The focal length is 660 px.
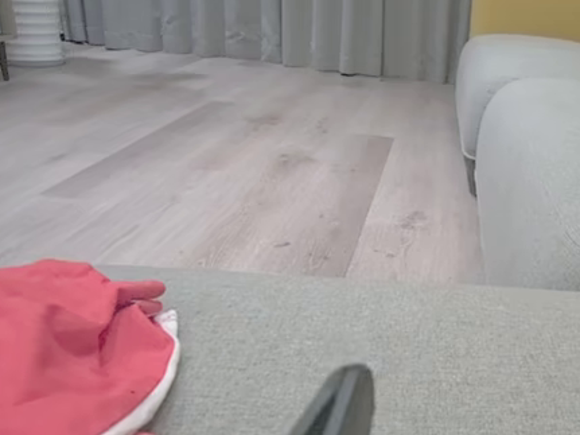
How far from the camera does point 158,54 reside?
3.87 metres

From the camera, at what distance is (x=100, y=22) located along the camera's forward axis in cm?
394.4

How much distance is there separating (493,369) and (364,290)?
125 mm

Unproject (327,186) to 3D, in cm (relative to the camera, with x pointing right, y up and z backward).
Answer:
(10.3, 8.1, -183.4)

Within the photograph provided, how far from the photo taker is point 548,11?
8.506 feet

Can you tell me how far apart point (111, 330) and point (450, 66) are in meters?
3.52

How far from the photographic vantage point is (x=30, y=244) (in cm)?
145.5

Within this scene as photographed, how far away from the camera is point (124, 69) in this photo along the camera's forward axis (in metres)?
3.33

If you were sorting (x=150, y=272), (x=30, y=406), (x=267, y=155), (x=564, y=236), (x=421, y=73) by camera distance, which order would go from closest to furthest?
1. (x=30, y=406)
2. (x=150, y=272)
3. (x=564, y=236)
4. (x=267, y=155)
5. (x=421, y=73)

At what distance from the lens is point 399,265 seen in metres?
1.34

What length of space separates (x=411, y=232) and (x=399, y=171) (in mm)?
480

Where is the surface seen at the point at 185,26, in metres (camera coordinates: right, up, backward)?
(-0.491, 0.957, -3.865)

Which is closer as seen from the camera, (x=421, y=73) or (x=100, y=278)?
(x=100, y=278)

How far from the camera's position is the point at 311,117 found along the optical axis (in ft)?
8.63

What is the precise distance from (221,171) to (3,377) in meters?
1.68

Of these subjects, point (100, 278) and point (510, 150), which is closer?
point (100, 278)

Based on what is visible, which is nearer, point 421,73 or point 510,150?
point 510,150

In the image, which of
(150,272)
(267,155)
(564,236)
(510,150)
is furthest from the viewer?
(267,155)

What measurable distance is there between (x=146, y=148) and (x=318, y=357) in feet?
6.09

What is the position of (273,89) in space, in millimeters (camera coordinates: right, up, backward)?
(-47, 540, -3102)

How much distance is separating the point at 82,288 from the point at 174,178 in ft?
4.96

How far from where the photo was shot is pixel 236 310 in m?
0.39

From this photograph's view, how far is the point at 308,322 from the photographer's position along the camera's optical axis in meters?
0.36
